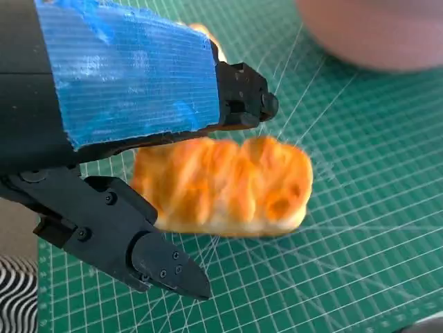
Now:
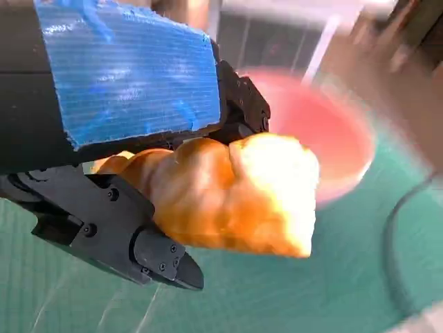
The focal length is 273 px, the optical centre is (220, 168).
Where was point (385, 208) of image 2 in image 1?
out of view
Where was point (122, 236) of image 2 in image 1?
on the gripper
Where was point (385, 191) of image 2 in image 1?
out of view
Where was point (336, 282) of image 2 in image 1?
out of view
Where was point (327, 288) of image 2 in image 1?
out of view
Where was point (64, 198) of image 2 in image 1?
on the gripper
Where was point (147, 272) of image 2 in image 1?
on the gripper
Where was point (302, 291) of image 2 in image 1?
out of view
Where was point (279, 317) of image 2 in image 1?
[422, 211]
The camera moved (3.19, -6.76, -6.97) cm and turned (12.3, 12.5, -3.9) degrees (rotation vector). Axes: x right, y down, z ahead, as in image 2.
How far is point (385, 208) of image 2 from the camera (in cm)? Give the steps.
Same point in image 1: out of view, so can't triangulate
Estimated depth ≈ 36.9 cm
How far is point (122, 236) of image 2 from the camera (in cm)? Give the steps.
Same point in image 1: it moves with the camera, so can't triangulate
Estimated depth ≈ 8.5 cm
